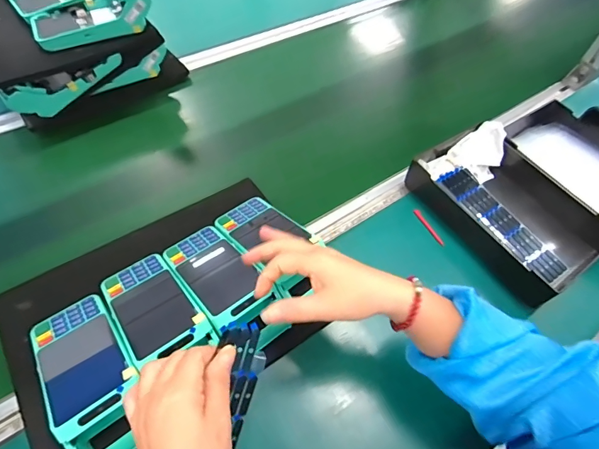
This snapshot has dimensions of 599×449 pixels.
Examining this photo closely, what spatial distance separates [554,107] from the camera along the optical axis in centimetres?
63.8

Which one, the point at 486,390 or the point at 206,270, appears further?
the point at 206,270

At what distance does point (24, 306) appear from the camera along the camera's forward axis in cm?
45.7

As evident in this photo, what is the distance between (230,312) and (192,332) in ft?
0.135

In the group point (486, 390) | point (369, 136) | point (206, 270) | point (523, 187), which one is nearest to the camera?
point (486, 390)

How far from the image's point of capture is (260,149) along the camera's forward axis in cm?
92.8

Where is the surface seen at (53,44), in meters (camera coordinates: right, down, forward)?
(-0.355, -0.260, 0.581)

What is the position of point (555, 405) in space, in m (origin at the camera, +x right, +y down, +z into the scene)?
(0.204, 0.145, 0.300)

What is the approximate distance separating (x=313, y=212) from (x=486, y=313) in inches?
23.39

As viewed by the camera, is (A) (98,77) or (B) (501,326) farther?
(A) (98,77)

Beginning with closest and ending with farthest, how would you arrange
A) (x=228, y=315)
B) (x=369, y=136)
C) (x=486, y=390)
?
(x=486, y=390) < (x=228, y=315) < (x=369, y=136)

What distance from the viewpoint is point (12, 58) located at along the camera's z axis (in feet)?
1.845

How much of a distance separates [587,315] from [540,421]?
37.1cm

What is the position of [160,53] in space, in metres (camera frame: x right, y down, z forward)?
(-0.237, -0.292, 0.675)

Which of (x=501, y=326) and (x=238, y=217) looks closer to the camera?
(x=501, y=326)

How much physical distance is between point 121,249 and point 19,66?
30.9 centimetres

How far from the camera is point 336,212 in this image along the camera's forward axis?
0.565 meters

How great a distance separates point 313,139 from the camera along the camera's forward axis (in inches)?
35.23

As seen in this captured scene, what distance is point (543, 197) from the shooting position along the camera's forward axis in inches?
22.42

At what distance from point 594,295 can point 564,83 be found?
44.8 cm

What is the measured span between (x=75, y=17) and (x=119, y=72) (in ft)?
0.310

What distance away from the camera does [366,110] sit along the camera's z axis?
0.842 metres

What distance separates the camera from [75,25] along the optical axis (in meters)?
0.604
